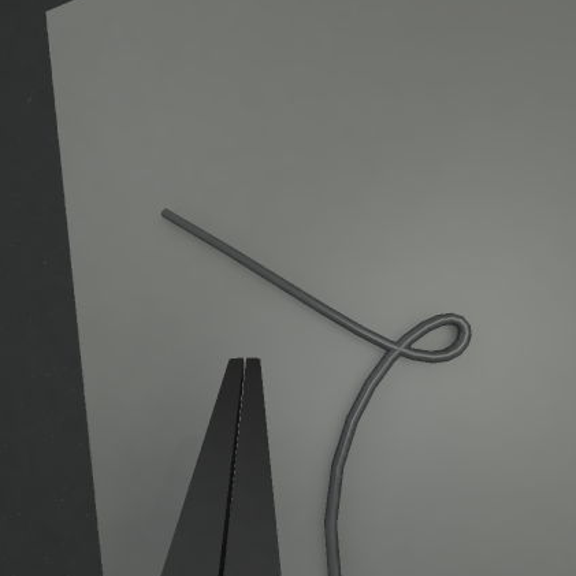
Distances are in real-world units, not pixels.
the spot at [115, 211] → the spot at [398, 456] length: 252 mm
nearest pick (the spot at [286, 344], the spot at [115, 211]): the spot at [286, 344]
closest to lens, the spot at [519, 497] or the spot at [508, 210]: the spot at [519, 497]
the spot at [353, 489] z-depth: 190 mm
